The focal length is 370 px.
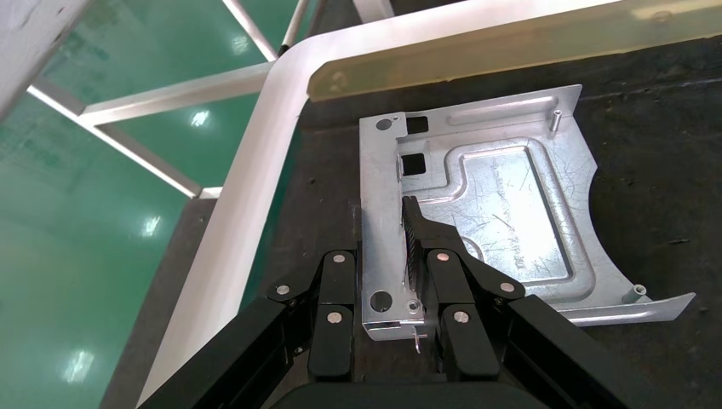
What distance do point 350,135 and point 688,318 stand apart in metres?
0.22

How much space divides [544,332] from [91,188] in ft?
3.40

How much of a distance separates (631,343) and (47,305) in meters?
0.99

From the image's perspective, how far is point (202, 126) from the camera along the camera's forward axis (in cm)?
111.2

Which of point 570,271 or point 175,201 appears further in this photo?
point 175,201

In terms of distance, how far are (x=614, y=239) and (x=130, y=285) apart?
103.5 centimetres

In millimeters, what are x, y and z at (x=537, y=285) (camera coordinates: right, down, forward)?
(79, 34, 166)

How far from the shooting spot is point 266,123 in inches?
14.72

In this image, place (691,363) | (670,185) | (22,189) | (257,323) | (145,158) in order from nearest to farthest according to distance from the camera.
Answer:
(257,323), (691,363), (670,185), (22,189), (145,158)

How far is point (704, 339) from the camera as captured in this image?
14.1 cm

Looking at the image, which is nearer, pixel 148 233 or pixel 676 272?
pixel 676 272

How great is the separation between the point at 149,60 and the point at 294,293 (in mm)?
1122

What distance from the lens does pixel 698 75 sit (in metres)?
0.19

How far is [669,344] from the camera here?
0.473ft

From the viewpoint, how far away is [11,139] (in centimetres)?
74.9

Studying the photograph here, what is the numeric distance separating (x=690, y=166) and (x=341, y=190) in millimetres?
192

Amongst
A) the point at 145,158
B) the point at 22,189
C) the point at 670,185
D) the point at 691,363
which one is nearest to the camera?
the point at 691,363

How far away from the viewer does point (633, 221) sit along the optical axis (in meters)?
0.17

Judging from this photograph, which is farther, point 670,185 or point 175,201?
point 175,201

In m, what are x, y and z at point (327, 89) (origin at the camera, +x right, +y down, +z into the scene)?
(-0.030, -0.102, 0.318)

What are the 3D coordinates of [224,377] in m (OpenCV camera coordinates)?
(-0.031, 0.037, 0.082)

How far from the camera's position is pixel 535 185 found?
193 mm

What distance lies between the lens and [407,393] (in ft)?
0.23
